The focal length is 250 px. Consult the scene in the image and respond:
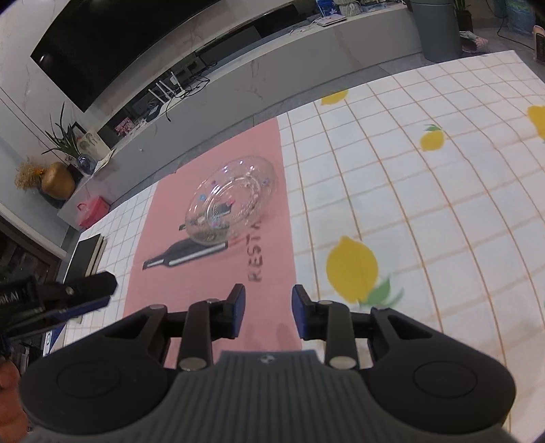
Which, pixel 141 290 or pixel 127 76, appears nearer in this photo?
pixel 141 290

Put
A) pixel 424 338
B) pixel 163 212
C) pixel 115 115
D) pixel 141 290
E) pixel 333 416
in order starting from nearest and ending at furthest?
1. pixel 333 416
2. pixel 424 338
3. pixel 141 290
4. pixel 163 212
5. pixel 115 115

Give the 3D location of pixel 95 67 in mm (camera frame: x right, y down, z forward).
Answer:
(-1077, -1004, 1061)

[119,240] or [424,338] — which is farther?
[119,240]

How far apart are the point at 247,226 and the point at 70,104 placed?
194.3cm

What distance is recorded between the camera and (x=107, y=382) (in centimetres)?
4.2

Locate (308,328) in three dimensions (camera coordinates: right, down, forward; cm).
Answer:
(1.5, 3.7, 9.0)

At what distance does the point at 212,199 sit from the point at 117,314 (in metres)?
0.250

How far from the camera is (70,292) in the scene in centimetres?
11.8

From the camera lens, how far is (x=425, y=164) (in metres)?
0.233

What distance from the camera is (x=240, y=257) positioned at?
0.290 m

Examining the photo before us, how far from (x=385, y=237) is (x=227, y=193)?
9.05 inches

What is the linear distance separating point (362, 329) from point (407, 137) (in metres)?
0.268

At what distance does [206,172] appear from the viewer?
0.429 metres

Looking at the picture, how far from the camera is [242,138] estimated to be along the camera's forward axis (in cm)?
42.9

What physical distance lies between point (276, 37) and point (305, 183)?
1396mm

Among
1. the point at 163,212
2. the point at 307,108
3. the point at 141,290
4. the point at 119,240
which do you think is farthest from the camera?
the point at 119,240

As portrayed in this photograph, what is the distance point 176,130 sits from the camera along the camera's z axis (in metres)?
1.381

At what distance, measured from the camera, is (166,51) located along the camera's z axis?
1.177 m

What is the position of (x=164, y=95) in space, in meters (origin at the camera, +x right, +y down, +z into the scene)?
(-0.663, -0.849, 1.356)

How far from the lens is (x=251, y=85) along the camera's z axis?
3.981 feet

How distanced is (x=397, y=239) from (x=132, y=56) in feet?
5.349

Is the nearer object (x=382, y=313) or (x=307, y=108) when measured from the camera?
(x=382, y=313)
